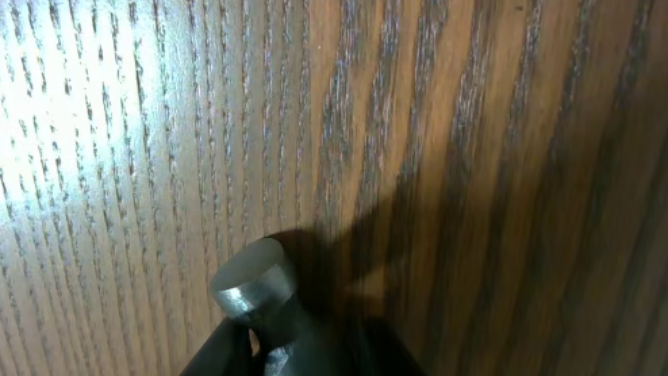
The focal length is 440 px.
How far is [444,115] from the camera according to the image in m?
0.084

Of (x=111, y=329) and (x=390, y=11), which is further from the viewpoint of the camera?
(x=111, y=329)

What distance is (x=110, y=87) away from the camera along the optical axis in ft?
0.266

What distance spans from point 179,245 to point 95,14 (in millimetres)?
48

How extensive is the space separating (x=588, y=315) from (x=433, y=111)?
2.35 inches

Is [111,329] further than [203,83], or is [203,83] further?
[111,329]

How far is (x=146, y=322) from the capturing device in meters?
0.102

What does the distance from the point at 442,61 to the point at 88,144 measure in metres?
0.071

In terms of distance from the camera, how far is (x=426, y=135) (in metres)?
0.085

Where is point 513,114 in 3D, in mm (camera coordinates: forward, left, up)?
(84, -33, 14)

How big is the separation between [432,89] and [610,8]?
0.106 ft

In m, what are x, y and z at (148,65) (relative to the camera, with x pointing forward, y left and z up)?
(0.080, 0.035, 0.023)

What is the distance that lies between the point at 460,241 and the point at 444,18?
4.4 centimetres

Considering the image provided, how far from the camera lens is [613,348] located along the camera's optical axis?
10.4 centimetres

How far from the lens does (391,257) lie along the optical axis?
9.5cm

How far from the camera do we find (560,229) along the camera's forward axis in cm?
9.2

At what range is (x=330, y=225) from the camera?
9.2 centimetres

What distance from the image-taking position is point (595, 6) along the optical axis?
0.253 ft

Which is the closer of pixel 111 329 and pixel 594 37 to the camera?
pixel 594 37

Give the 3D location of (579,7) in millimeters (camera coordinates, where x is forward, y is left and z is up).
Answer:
(77, -42, 31)
